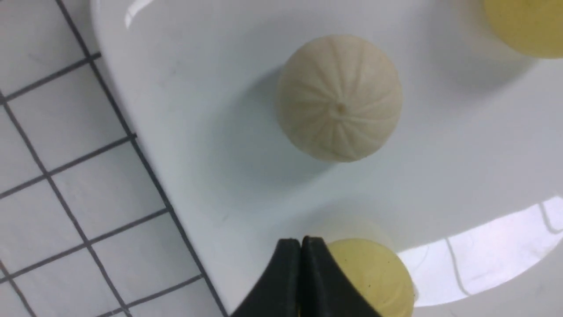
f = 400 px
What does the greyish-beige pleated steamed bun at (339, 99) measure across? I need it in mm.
Roughly 50 mm.
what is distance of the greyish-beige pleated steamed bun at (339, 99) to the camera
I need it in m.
It's 0.141 m away.
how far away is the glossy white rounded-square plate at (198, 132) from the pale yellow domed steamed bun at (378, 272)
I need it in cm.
Approximately 10.2 cm.
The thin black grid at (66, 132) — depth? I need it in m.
Estimated at 0.200 m.
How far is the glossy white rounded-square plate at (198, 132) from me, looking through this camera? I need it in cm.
Roughly 18.4 cm from the viewpoint.
